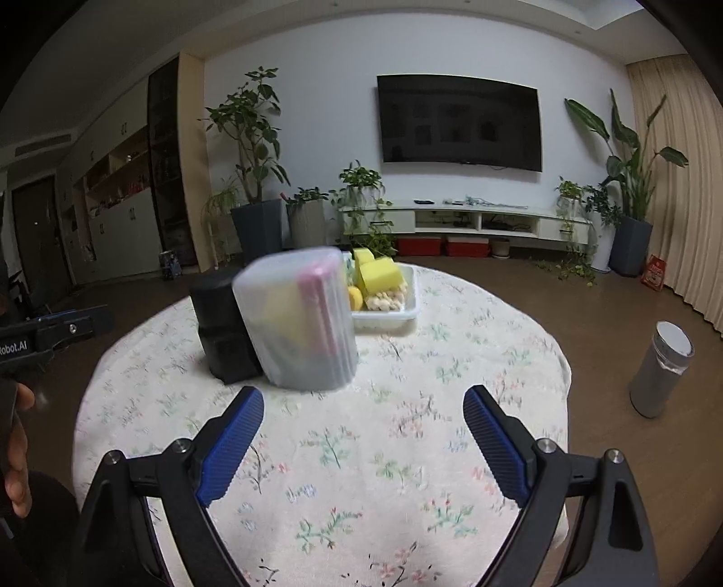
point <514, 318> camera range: 365 mm
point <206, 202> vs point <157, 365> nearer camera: Point <157, 365>
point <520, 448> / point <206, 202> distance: 2616 mm
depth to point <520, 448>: 63 mm
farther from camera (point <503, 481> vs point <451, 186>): Point <451, 186>
